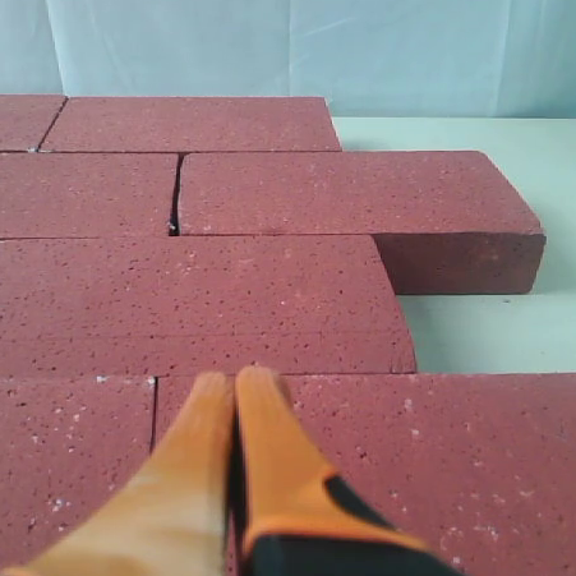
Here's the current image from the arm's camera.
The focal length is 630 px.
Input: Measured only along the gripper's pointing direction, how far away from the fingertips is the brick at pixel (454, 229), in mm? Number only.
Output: 274
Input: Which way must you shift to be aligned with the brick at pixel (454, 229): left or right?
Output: right
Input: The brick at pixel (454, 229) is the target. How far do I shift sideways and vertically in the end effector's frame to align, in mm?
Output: right by 138 / down by 54
